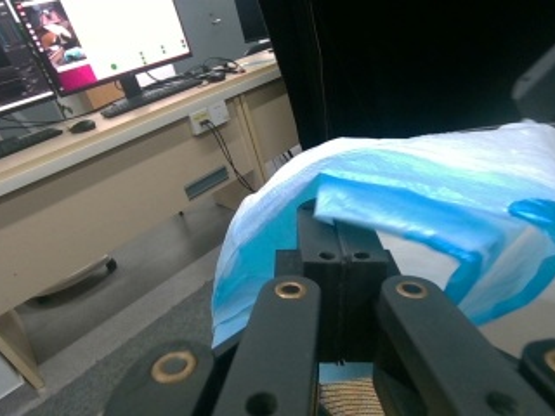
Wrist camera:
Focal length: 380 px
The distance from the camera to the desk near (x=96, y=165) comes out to 1.32 meters.
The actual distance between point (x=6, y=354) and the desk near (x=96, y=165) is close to 0.68 meters.
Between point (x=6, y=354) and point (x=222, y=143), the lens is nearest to point (x=6, y=354).
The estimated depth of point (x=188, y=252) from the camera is 1.89 meters.
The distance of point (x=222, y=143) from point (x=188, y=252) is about 0.61 meters.
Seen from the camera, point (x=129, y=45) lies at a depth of 1.63 meters.
